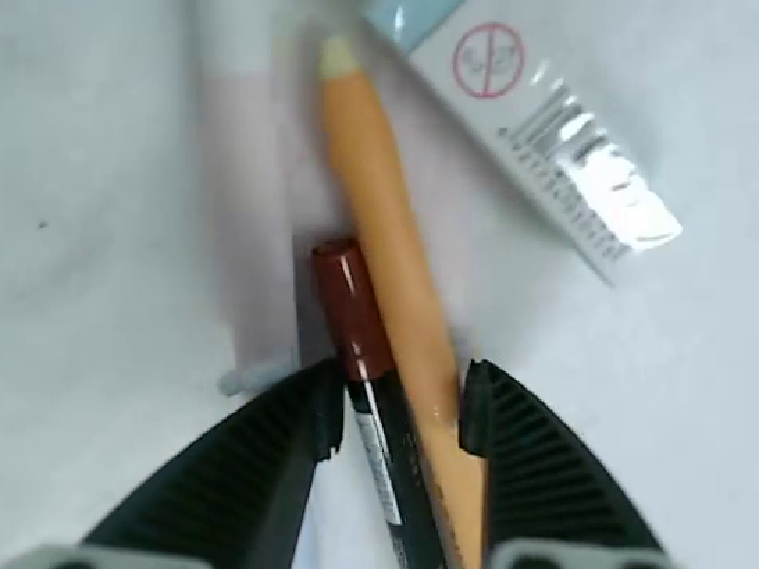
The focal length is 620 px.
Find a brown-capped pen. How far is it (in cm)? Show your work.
Pixel: (349, 308)
Opposite edges: (361, 436), (410, 421)
Size in pixels = √((410 - 361)² + (436 - 421)²) = 51 px
Actual size ≈ 1.1 cm
Distance from the camera = focal length · actual size / size in pixels = 620 · 1.1 / 51 = 13.4 cm
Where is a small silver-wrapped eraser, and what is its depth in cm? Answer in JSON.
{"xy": [527, 113], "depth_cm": 11.5}
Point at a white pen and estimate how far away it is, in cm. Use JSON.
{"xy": [250, 155], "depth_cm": 13.0}
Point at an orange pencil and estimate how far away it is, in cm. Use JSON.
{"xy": [381, 212], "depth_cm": 12.3}
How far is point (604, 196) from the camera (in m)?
0.122
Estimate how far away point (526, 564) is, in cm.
7.6
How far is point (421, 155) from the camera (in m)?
0.133
